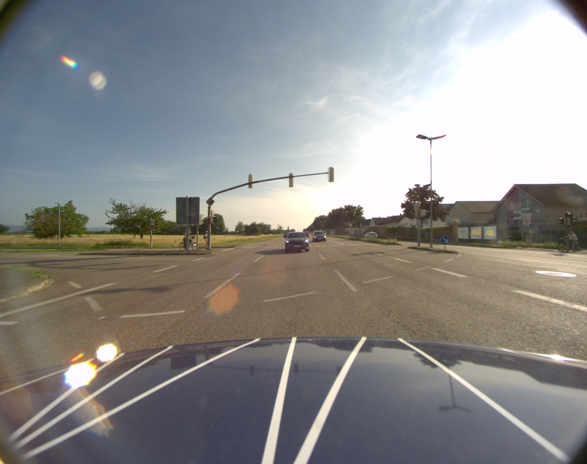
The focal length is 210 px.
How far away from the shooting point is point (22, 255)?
16.9 meters

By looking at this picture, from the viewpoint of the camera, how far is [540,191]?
37513 mm

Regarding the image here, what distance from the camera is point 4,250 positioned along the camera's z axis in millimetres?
20911

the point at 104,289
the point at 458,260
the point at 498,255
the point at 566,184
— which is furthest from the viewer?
the point at 566,184

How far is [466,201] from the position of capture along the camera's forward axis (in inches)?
2113

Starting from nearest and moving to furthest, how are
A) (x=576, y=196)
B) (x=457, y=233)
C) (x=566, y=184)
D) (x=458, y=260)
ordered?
1. (x=458, y=260)
2. (x=457, y=233)
3. (x=576, y=196)
4. (x=566, y=184)

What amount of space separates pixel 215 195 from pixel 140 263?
7.56 meters

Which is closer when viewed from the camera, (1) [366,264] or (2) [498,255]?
(1) [366,264]

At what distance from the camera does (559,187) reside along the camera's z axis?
1508 inches

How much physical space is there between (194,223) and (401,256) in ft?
50.3

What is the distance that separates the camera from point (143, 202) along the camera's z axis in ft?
129

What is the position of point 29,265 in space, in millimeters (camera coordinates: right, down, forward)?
(-15263, 1779, 11876)

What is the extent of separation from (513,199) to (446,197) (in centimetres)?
1238

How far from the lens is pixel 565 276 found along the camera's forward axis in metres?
6.66

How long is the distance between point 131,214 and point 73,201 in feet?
51.5

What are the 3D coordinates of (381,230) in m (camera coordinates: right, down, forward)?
(21.73, -0.96, 51.51)

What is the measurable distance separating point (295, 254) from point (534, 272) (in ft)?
37.7

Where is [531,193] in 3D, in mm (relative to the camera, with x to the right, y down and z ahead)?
(42590, -7294, 37090)

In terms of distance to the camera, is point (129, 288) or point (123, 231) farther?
point (123, 231)

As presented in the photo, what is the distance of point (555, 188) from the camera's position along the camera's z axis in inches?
1510

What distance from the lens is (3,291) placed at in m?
5.84

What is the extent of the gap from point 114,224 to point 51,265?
31172mm

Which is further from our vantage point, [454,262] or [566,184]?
[566,184]
